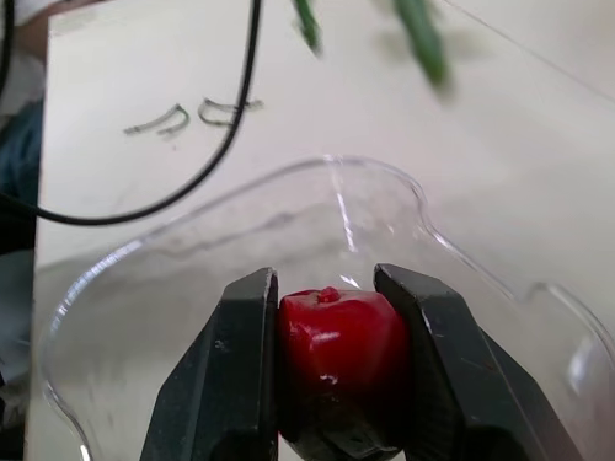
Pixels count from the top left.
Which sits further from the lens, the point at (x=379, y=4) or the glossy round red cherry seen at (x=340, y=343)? The point at (x=379, y=4)
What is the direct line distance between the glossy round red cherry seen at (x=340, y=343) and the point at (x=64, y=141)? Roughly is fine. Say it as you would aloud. Forty-one centimetres
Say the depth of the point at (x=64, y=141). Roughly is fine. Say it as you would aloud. Forty-one centimetres
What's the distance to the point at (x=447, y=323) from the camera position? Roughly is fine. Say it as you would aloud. Seven centimetres
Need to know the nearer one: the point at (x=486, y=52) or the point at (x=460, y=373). The point at (x=460, y=373)
